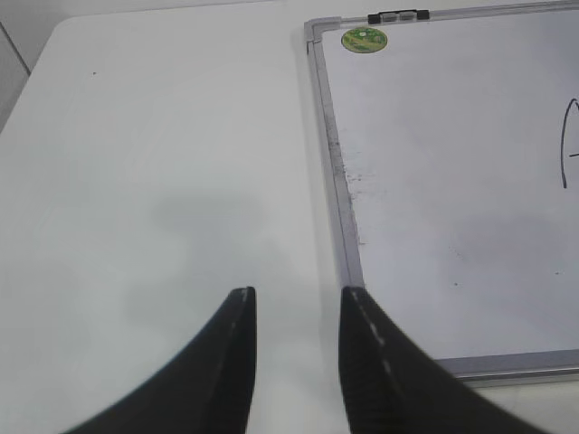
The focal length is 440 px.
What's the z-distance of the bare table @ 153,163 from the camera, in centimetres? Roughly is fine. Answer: The bare table @ 153,163 sits about 43 centimetres away.
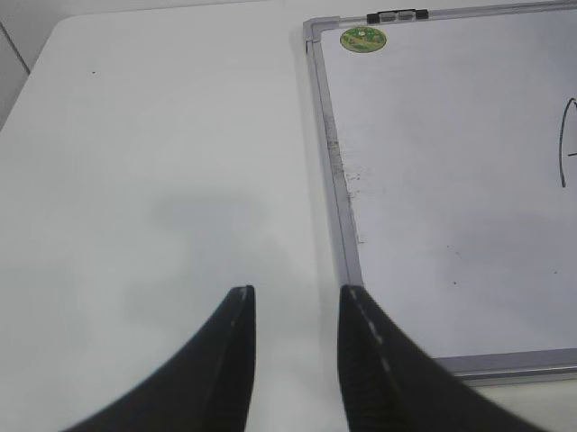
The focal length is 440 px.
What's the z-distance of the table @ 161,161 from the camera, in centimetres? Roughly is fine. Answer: The table @ 161,161 sits about 43 centimetres away.
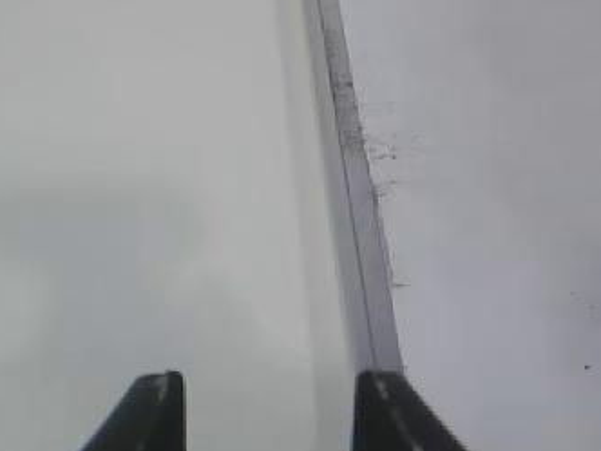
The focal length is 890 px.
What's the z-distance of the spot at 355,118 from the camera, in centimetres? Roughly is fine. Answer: The spot at 355,118 sits about 41 centimetres away.
